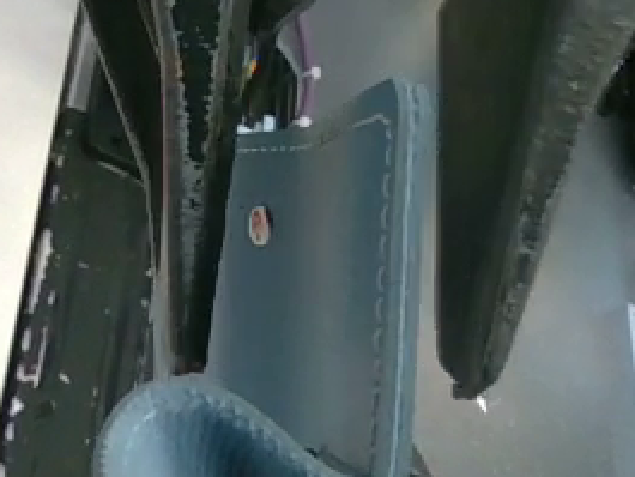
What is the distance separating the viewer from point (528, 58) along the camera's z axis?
0.410 feet

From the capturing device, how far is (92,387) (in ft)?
1.643

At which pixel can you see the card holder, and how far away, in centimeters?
[319,267], 11.7 centimeters

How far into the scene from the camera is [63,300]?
1.687 ft

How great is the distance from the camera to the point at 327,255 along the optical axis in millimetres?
116

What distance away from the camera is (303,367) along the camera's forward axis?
11.6 cm

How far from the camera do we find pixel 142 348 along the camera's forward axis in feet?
1.730

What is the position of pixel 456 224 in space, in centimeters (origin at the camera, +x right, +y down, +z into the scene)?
(1.9, -0.2, 13.8)

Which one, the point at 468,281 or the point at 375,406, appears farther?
the point at 468,281

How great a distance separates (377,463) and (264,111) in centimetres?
56.0

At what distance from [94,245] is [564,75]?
0.438 meters

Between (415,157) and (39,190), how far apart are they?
0.448 meters

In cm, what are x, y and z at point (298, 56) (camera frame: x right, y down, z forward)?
(-1.2, -11.8, 69.5)

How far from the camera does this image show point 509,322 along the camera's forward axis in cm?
13.4

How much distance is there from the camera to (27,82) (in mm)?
559

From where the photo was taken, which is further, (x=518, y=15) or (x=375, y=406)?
(x=518, y=15)

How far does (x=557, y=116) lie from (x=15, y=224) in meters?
0.431
